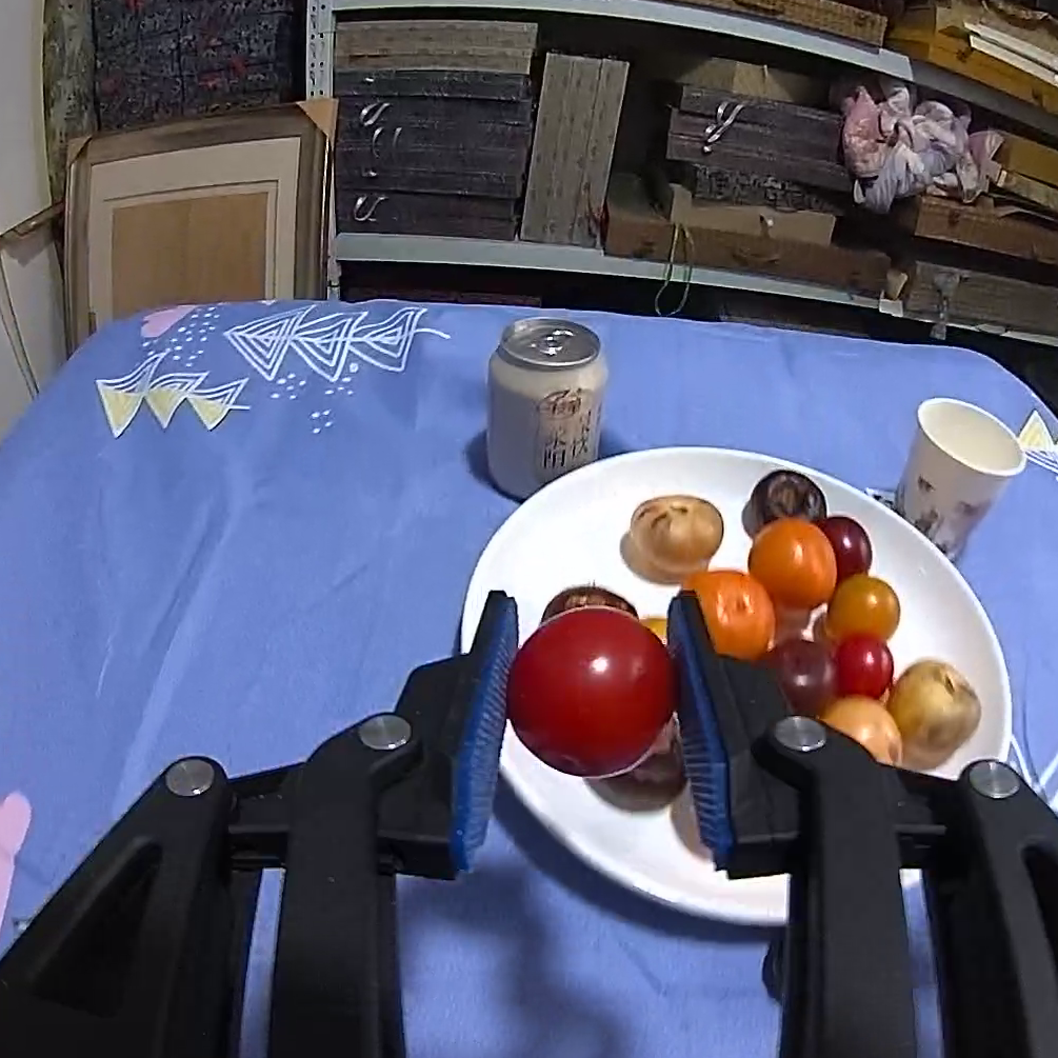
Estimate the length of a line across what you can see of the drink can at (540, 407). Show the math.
True span ≈ 6.1 cm
Endpoints: (486, 407), (602, 407)
Apparent span = 602 - 486 = 116 px
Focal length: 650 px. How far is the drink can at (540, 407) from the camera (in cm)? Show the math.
Depth = focal length × true span / apparent span = 650 × 6.1 / 116 = 34.2 cm
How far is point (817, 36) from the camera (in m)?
0.988
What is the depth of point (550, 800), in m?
0.198
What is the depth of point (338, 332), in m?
0.477
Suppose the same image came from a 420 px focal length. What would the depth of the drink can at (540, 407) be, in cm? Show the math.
Depth = focal length × true span / apparent span = 420 × 6.1 / 116 = 22.1 cm
